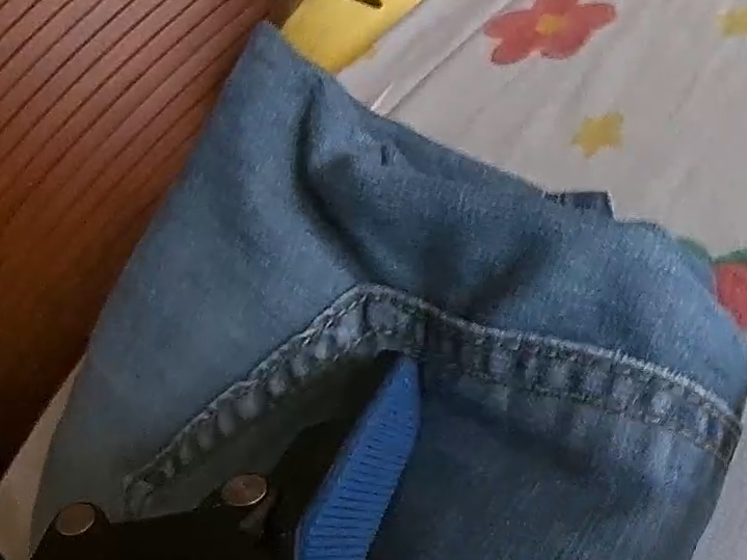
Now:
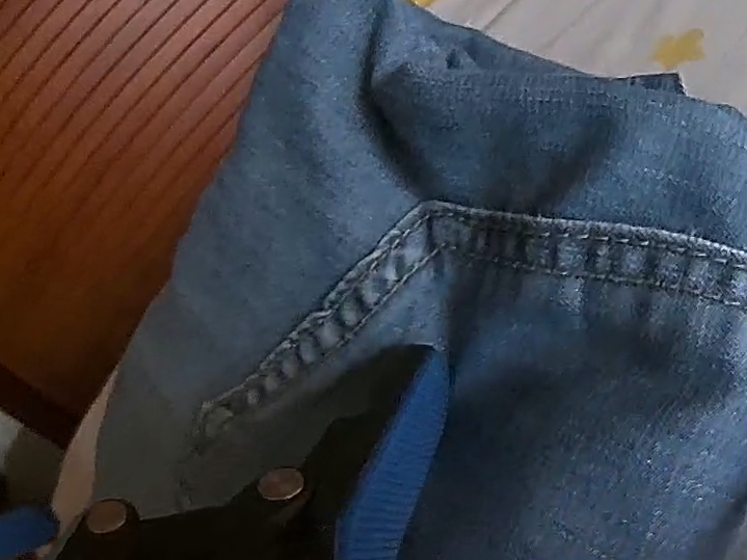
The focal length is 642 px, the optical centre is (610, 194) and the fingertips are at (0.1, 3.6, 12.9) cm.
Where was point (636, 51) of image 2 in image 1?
[556, 135]
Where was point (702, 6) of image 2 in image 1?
[624, 88]
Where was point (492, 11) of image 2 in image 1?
[414, 79]
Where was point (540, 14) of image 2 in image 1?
[462, 85]
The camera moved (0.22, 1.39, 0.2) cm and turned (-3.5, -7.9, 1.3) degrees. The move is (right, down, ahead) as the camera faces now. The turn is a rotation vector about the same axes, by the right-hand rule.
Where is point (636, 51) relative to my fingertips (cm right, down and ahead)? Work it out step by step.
Match in image 1: (556, 135)
Lens distortion: small
Corrected for the turn = (556, 135) rotated by (3.5, 7.9, -1.3) degrees = (643, 96)
Parallax in y = 96 - 51 = 45 px
Pixels from centre = 96 - 194 = -98 px
Depth = (focal length * move down - pixels from centre * move ahead) / parallax = (642 * 1.39 - (-98) * 0.2) / 45 = (892.38 - (-19.6)) / 45 = 911.98 / 45 = 20.3 cm
Right of the camera = (x - centre x) * depth / focal length = (636 - 610) * 20.3 / 642 = 0.8 cm
Down from the camera = (y - centre y) * depth / focal length = (51 - 194) * 20.3 / 642 = -4.5 cm
Offset = (right, down, depth) - fingertips = (0.8, -4.5, 20.3) - (0.1, 3.6, 12.9) = (0.7, -8.1, 7.4) cm
Between the fingers? no
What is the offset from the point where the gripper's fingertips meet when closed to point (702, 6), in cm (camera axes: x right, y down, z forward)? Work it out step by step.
Match in image 1: (624, 88)
Lens distortion: too large to triangulate
Depth by eye: about 20.8 cm
Right of the camera: about 3.1 cm
Down from the camera: about -6.3 cm
Offset = (right, down, depth) - fingertips = (3.1, -6.3, 20.8) - (0.1, 3.6, 12.9) = (3.0, -9.9, 7.9) cm
Between the fingers? no
